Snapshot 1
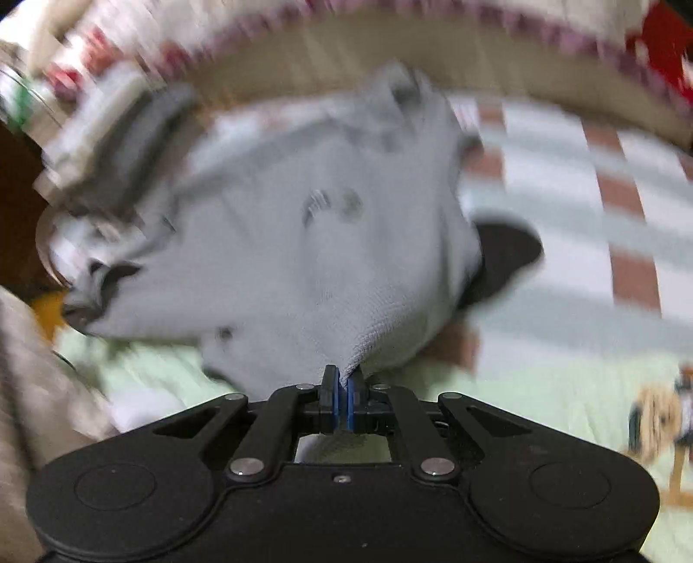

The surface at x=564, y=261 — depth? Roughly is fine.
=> Approximately 28 cm.
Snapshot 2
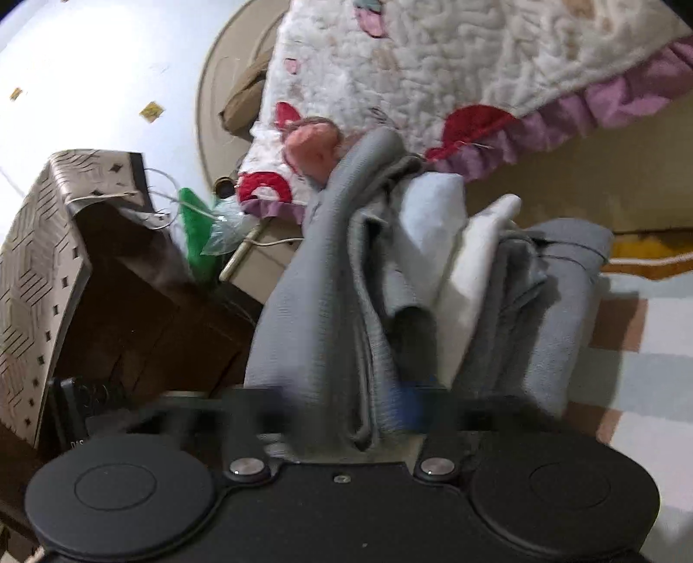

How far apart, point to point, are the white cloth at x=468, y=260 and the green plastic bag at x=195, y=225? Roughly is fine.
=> Around 67 cm, point to point.
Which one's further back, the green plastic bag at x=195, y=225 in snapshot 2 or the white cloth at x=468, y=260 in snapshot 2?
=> The green plastic bag sits farther back.
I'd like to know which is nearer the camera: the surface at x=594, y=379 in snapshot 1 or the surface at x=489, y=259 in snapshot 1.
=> It looks like the surface at x=594, y=379 in snapshot 1 is nearer.
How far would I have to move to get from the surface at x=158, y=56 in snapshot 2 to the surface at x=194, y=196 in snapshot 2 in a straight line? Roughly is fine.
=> Roughly 86 cm in a straight line.
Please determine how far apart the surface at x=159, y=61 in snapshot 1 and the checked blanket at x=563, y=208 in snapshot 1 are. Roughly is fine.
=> Straight line: 95 cm.
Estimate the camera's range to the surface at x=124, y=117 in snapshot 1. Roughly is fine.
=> Close to 45 cm.
